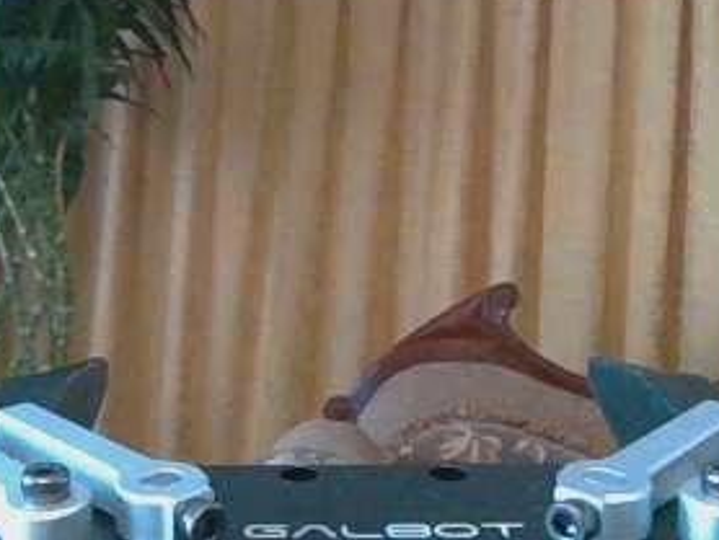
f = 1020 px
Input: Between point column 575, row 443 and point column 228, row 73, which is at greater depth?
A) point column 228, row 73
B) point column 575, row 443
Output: A)
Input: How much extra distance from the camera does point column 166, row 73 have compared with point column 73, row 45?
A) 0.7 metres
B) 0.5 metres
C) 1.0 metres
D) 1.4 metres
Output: A)
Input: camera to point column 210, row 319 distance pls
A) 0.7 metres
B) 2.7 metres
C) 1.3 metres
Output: B)
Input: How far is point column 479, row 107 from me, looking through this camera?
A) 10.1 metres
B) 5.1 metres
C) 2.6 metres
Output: C)
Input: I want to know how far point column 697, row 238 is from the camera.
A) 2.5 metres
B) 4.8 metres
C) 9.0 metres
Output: A)
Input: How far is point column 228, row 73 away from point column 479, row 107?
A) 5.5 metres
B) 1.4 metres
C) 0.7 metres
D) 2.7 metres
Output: C)
